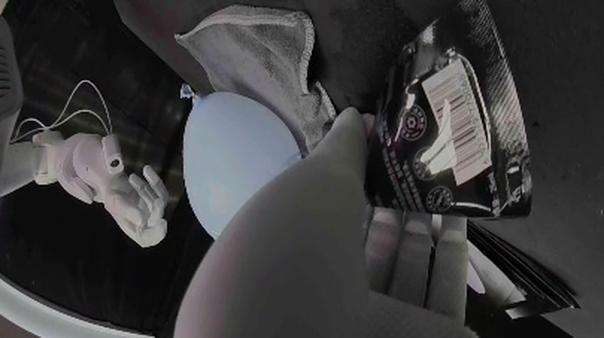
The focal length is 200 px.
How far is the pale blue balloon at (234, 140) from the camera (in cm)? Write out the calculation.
Actual span ~ 14.0 cm
Edges: (185, 187), (269, 109)
Apparent span = sqrt((269 - 185)**2 + (187 - 109)**2) = 115 px
Depth = focal length * actual span / apparent span = 200 * 14.0 / 115 = 24.3 cm
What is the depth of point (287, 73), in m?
0.16
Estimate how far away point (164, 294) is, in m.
1.27
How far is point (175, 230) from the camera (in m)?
1.21
